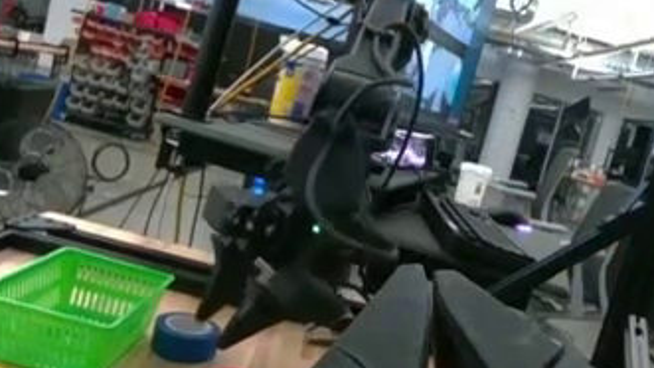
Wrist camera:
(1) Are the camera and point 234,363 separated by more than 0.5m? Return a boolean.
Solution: true
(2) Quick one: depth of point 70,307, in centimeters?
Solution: I'd say 64.9cm.
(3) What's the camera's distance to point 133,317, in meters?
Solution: 0.572m from the camera.
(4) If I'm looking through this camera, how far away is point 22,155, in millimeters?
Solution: That's 3002mm.
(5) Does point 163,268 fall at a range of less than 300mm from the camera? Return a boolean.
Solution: false
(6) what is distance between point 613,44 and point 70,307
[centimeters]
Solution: Somewhere around 426.9cm.
